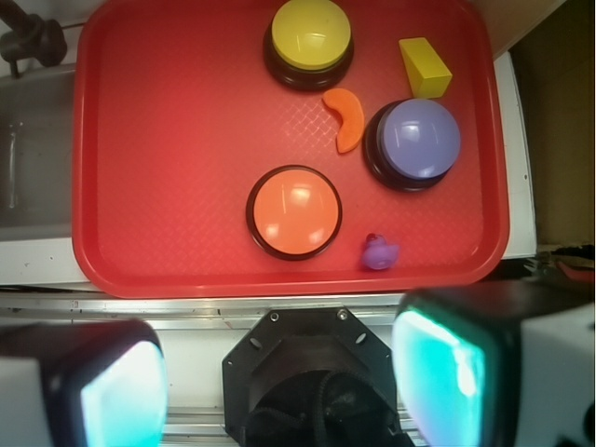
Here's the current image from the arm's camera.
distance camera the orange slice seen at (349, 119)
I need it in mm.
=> I'd estimate 285 mm.
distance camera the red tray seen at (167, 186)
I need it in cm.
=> 29 cm from the camera.
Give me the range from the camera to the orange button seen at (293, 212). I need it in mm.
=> Maybe 257 mm.
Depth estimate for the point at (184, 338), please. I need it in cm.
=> Roughly 28 cm.
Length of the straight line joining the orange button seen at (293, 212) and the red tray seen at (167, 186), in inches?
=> ~5 in
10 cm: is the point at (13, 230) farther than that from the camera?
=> Yep
